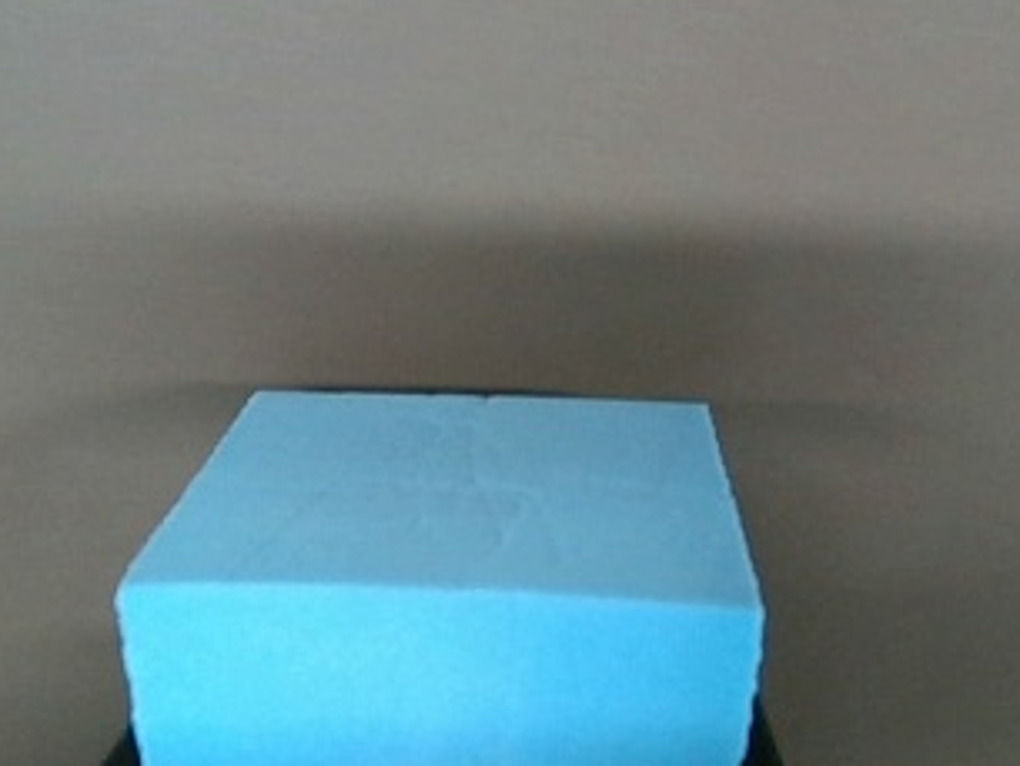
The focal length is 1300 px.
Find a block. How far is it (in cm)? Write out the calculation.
Pixel: (443, 640)
Endpoints: (132, 709), (750, 709)
Apparent size = 750 - 132 = 618 px
Actual size ≈ 6.0 cm
Distance from the camera = focal length · actual size / apparent size = 1300 · 6.0 / 618 = 12.6 cm
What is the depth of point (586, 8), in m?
0.18
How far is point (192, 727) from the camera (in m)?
0.13
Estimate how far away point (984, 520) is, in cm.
20.7
